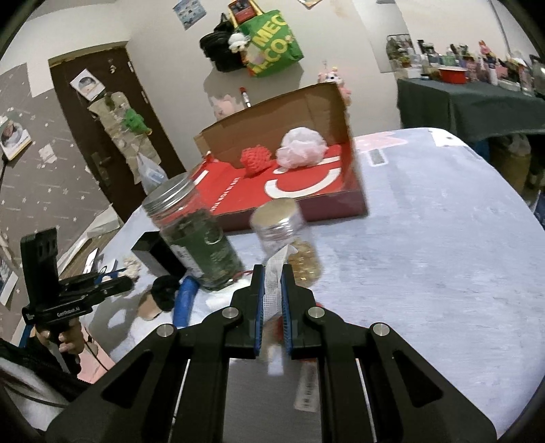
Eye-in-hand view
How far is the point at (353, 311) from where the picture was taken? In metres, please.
0.147
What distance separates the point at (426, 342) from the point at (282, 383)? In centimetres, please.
10.9
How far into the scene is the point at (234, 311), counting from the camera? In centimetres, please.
7.7
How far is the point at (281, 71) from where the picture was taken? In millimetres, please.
1115
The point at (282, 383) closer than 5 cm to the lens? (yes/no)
no
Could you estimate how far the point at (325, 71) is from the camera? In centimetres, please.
104.8
